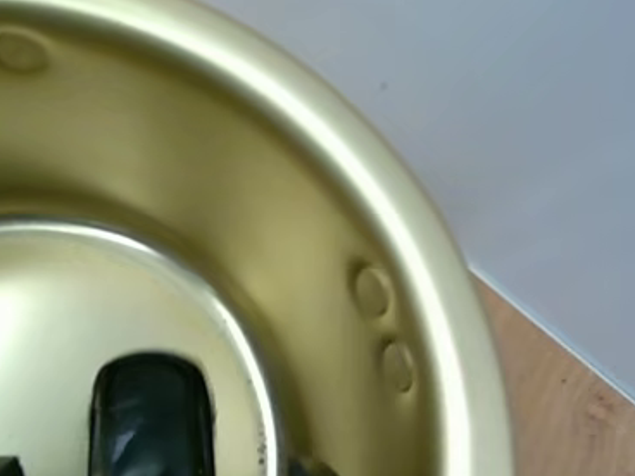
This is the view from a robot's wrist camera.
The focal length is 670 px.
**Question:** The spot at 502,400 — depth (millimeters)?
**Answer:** 104 millimeters

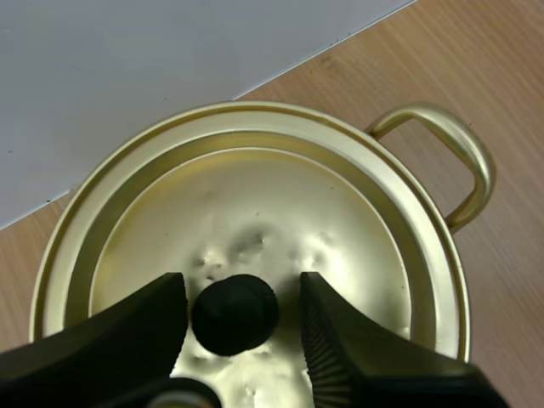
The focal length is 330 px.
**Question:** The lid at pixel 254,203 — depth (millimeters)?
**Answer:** 139 millimeters

